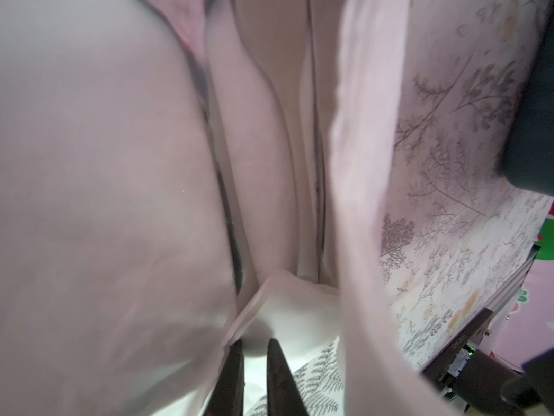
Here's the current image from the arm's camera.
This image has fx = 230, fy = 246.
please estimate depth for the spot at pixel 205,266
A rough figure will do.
Approximately 0.07 meters
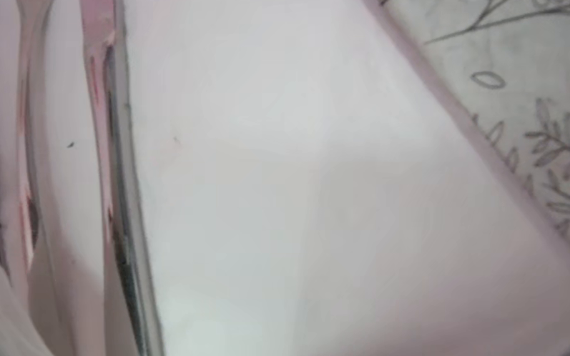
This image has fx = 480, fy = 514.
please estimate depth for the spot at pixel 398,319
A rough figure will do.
Approximately 0.10 meters
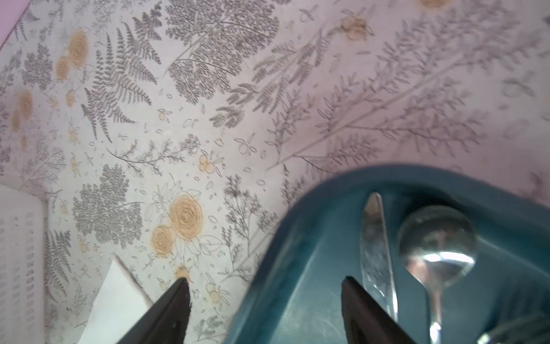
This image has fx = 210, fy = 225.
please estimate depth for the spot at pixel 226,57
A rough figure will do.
Approximately 0.17 meters
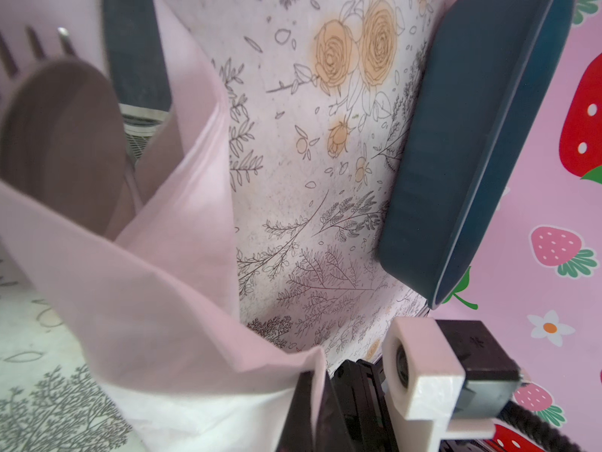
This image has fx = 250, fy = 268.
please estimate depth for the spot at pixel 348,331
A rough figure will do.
Approximately 0.28 meters
